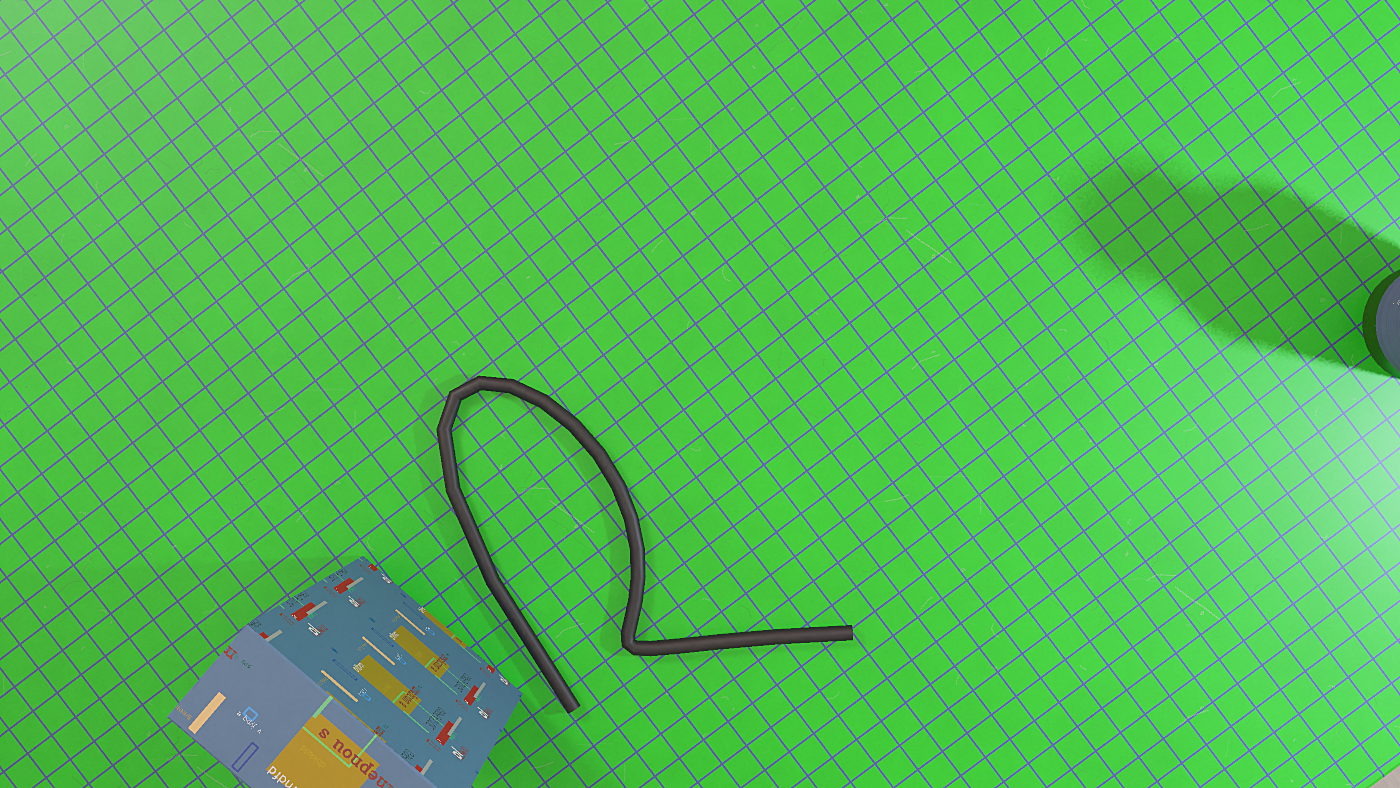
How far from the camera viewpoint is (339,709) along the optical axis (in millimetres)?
545

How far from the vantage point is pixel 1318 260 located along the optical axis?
2.354 feet

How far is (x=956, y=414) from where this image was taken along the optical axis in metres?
0.72

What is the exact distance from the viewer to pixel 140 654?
2.384ft

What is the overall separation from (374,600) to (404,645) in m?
0.03

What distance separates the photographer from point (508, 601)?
0.72 metres

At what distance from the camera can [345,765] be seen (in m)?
0.55

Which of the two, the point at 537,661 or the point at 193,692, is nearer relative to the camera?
the point at 193,692

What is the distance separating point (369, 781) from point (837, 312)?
285 mm

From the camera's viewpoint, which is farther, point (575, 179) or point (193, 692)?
point (575, 179)

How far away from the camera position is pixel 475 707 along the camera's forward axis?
2.147ft

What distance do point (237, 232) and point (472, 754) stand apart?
25.5 centimetres

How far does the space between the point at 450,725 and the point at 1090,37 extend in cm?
38.0

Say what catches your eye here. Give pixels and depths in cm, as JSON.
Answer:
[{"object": "box", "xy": [349, 693], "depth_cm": 56.1}]

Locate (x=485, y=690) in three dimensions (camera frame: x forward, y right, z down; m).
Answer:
(0.685, -0.085, 0.118)

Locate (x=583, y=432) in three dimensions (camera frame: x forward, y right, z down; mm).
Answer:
(716, -48, 16)

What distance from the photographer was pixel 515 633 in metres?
0.72
